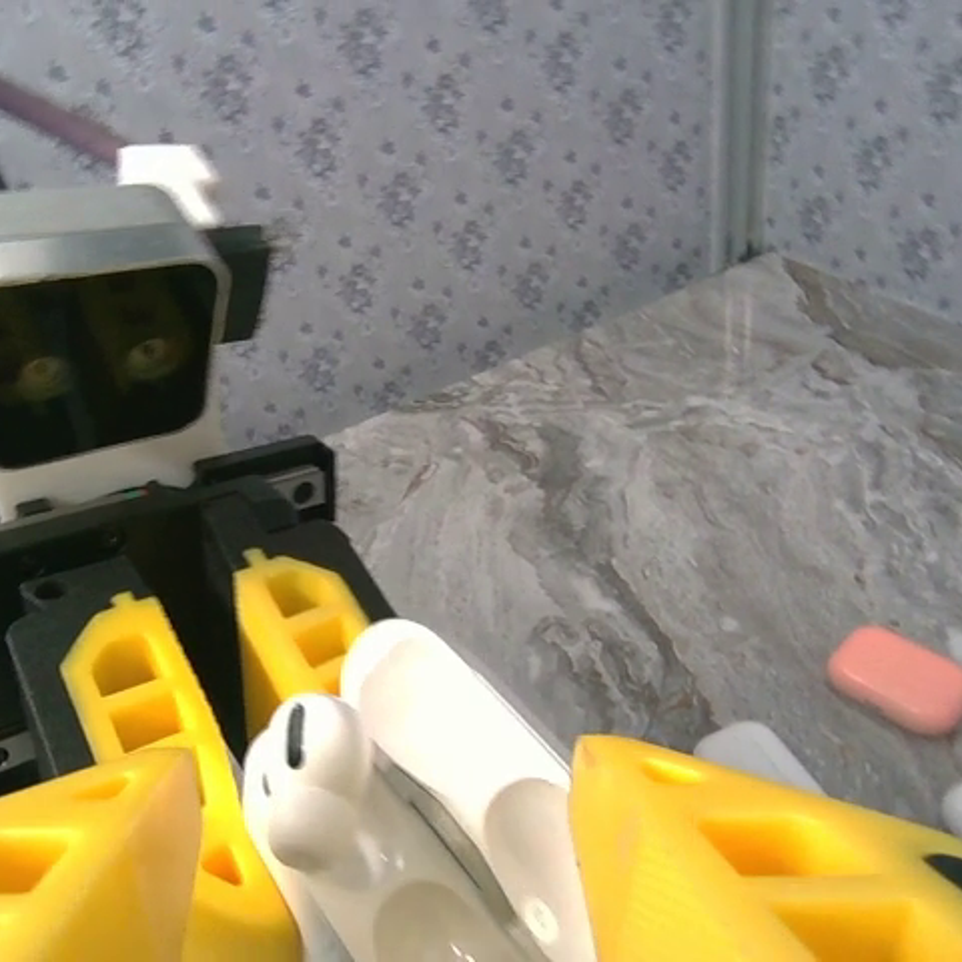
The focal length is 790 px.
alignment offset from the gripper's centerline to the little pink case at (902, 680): Right: 26.2 cm / down: 18.1 cm
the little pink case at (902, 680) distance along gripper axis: 23.5 cm
